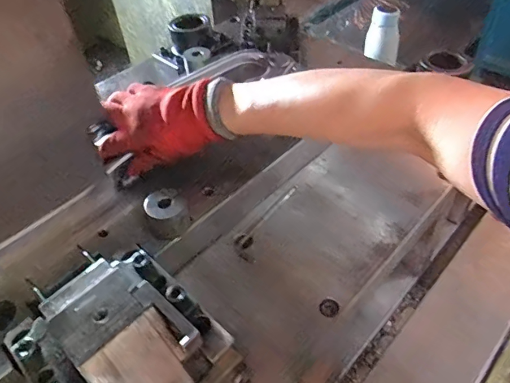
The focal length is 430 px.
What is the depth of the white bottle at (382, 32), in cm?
92.0
